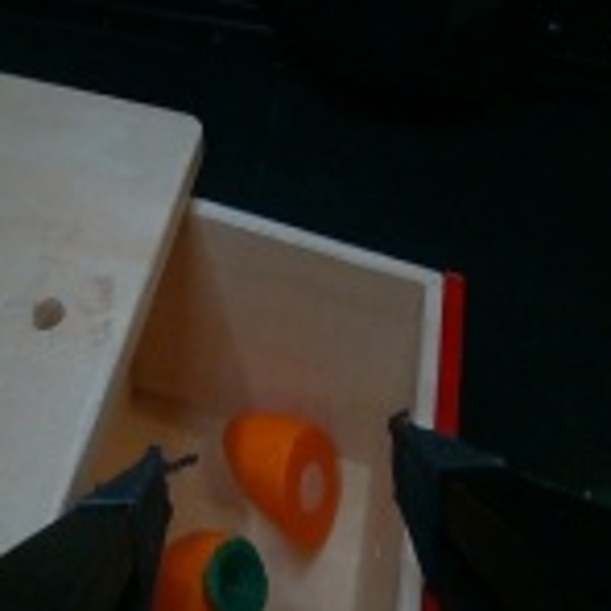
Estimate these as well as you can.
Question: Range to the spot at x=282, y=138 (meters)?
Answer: 0.412 m

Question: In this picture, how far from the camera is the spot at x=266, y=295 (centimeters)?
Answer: 23.8 cm

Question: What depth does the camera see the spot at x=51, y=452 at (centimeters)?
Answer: 15.8 cm

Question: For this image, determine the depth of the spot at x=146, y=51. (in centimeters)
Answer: 45.4 cm

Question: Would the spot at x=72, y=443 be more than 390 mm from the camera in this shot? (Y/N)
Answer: N

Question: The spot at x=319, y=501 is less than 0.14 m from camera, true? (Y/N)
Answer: N

